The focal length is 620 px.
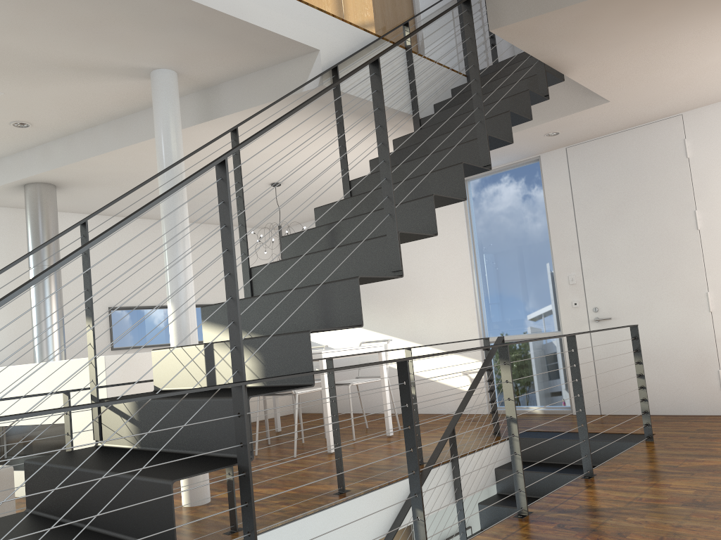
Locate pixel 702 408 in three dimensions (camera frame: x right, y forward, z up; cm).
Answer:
(245, 448, -88)

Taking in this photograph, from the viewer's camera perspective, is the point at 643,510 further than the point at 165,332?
No

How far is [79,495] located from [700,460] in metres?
2.91

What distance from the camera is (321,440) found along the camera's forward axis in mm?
5095

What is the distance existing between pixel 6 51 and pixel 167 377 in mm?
1997

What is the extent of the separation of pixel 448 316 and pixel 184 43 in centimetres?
357

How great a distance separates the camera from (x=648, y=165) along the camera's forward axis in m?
4.72

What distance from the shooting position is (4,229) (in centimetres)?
526

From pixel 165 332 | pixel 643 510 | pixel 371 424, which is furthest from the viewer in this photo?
pixel 165 332

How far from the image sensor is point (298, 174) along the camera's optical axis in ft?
17.0

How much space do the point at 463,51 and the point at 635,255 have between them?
2026mm

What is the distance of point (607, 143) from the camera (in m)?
4.92

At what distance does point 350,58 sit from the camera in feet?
12.0

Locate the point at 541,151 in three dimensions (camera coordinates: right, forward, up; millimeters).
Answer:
(1519, 5230, 1131)

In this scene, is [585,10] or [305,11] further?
[305,11]

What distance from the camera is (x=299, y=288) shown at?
7.42ft

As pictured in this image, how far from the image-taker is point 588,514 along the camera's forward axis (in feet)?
8.21

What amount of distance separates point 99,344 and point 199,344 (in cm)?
393

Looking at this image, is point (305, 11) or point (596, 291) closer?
point (305, 11)

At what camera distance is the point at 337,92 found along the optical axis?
3481 mm

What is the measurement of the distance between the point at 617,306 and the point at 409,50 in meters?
2.53

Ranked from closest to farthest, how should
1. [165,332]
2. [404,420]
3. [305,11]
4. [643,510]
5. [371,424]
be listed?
[404,420]
[643,510]
[305,11]
[371,424]
[165,332]

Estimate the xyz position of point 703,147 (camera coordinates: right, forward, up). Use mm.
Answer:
(2455, 4473, 998)
